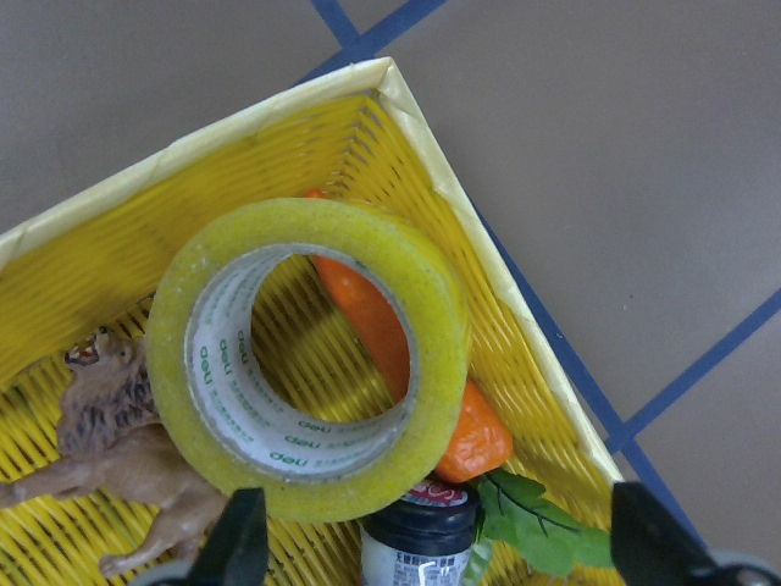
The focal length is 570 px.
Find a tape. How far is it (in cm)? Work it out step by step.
Location: (321, 470)
Edges: (295, 519), (317, 200)
Size in the image = √((317 − 295)² + (519 − 200)²) = 320 px
Physical size ≈ 10.8 cm
Depth = focal length × physical size / size in the image = 570 × 10.8 / 320 = 19.2 cm
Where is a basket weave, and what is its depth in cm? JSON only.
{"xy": [348, 134], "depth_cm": 21.8}
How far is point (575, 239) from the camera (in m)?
0.28
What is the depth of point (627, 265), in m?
0.29
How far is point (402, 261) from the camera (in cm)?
17.6
